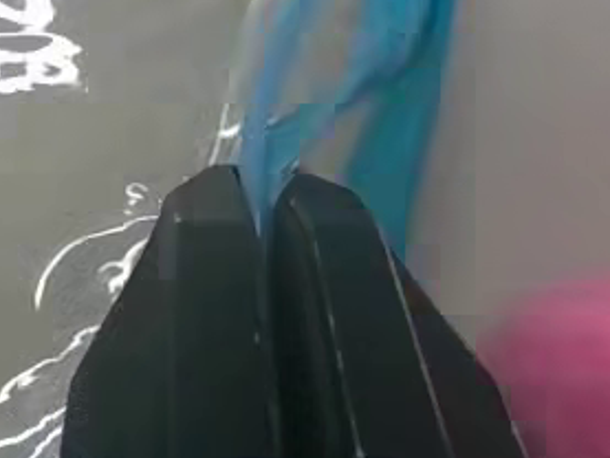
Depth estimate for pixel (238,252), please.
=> ~7.2 centimetres
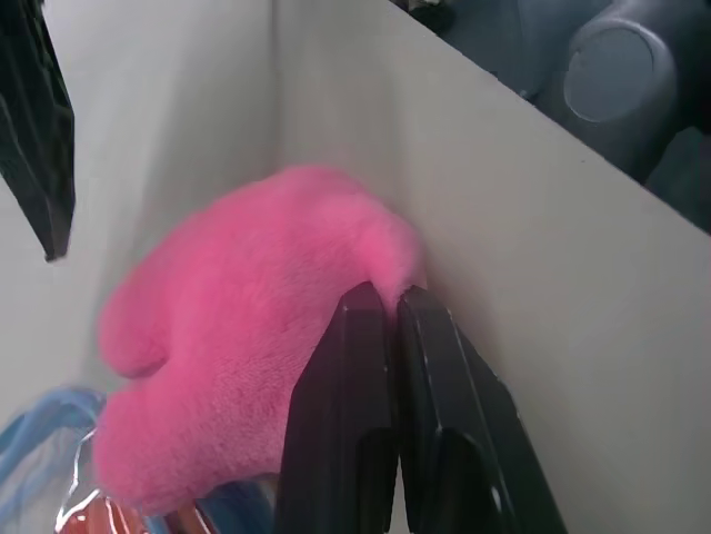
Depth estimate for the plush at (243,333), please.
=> ~9.2 centimetres
